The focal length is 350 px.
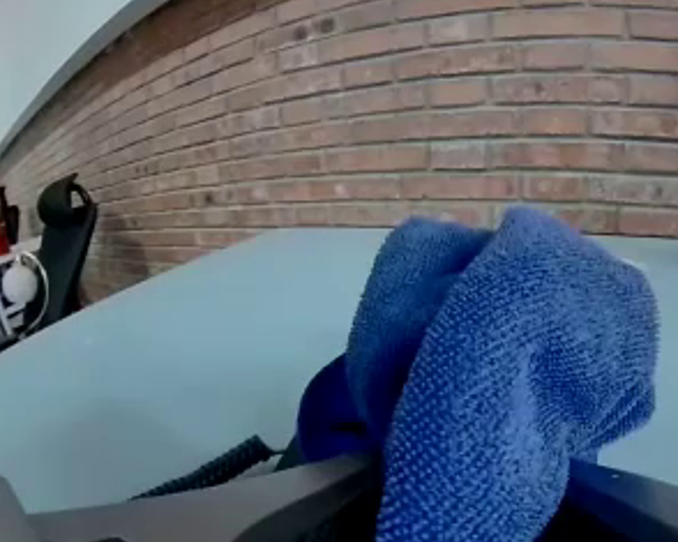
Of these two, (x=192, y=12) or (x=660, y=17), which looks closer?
(x=660, y=17)

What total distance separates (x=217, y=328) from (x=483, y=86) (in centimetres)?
56.7

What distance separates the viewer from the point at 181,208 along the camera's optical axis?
117.1 cm

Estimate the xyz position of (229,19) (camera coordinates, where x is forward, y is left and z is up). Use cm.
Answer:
(84.9, 33.0, 63.7)

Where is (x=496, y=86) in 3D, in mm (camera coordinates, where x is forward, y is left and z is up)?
(533, -258, 336)

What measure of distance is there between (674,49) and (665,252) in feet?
1.17

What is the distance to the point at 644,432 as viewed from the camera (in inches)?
5.65

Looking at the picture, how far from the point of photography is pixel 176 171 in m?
1.13

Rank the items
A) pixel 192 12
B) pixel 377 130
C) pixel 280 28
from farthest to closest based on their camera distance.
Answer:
pixel 192 12, pixel 280 28, pixel 377 130

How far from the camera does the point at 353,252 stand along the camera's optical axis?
0.61m

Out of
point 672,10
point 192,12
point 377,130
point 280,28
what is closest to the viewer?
point 672,10

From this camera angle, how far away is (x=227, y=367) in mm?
336

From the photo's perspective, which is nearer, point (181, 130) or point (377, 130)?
point (377, 130)

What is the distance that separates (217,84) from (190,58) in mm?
160

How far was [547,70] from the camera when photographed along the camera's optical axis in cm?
47.2

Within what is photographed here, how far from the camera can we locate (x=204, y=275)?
634mm

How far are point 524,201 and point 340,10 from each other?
0.56 m

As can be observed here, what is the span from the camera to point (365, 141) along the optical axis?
0.72 metres

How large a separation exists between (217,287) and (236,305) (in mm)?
102

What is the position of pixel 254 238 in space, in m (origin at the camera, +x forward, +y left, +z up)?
(0.843, 0.193, 0.073)

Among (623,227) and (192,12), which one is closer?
(623,227)

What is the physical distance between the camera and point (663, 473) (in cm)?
11.6

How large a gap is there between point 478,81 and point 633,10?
30.4cm
